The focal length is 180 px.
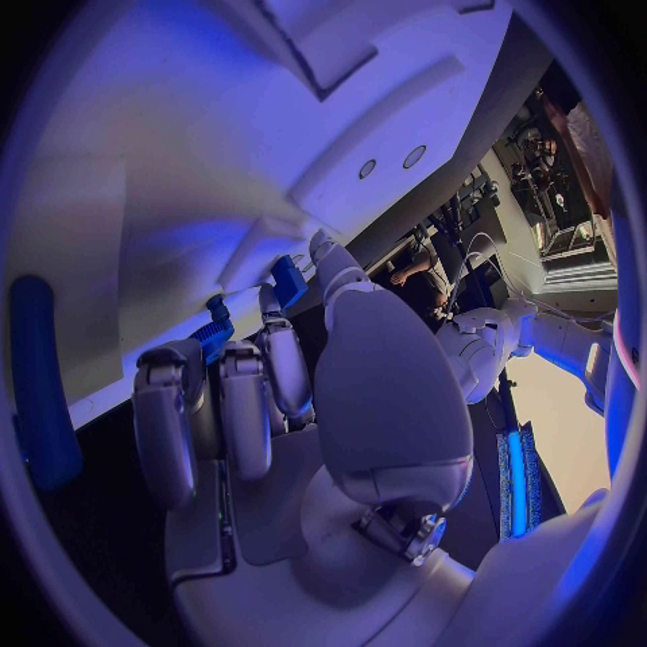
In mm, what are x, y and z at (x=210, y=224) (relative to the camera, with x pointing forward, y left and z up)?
(70, 49, 36)

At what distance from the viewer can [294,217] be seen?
109 millimetres

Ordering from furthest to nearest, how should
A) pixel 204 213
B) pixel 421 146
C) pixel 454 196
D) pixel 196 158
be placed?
pixel 454 196 > pixel 421 146 > pixel 204 213 > pixel 196 158

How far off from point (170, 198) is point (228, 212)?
0.095 feet

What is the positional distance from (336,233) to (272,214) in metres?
0.084

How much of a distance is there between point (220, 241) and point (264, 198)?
2.9cm

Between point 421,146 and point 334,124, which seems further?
point 421,146

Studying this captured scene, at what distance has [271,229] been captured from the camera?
0.314ft

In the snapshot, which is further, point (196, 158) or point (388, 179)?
point (388, 179)

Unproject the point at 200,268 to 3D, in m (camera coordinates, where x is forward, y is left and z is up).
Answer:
(0.088, 0.066, 0.024)

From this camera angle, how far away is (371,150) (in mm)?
78

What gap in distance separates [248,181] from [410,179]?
15.8 centimetres

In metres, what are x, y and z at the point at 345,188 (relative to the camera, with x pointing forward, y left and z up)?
(0.099, -0.017, 0.066)

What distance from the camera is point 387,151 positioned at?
0.279 feet

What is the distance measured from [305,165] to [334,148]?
0.053ft

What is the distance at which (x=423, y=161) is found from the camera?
4.70 inches

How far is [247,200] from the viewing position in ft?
0.242

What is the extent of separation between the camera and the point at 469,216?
93.0 cm

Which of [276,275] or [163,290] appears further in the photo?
[276,275]

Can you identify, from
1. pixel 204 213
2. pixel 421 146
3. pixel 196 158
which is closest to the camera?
pixel 196 158

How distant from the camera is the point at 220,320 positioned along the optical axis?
12.7 centimetres

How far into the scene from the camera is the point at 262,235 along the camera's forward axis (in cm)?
9.4
